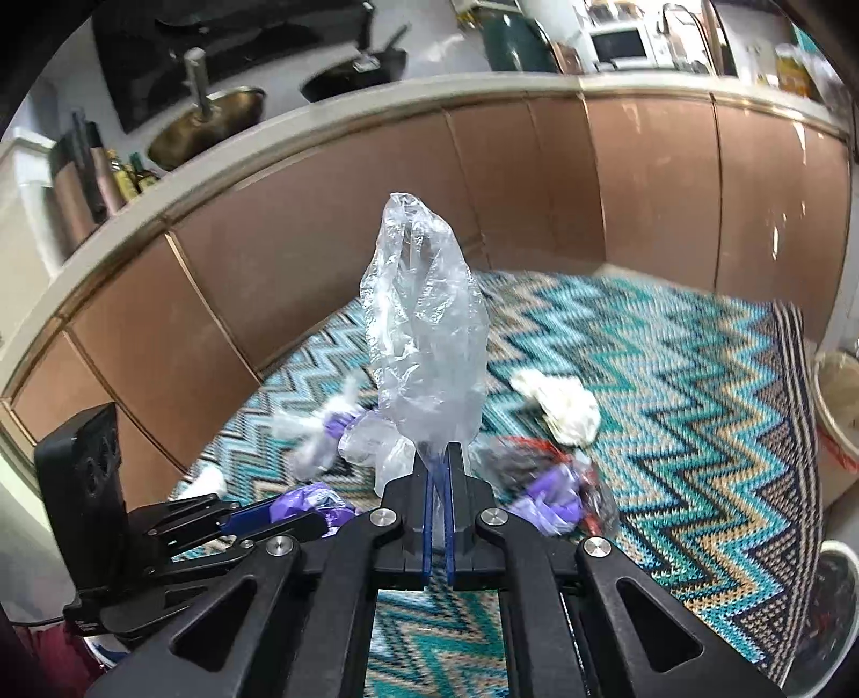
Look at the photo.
i need the depth for the white crumpled wad
(Unit: cm) A rough figure will do. Leave out the unit.

23

From the camera, how far is the brown cabinets? (Unit: cm) A rough figure will do. Leave out the unit.

55

Would the white crumpled wad go between two walls 2 cm apart? Reply YES or NO.

NO

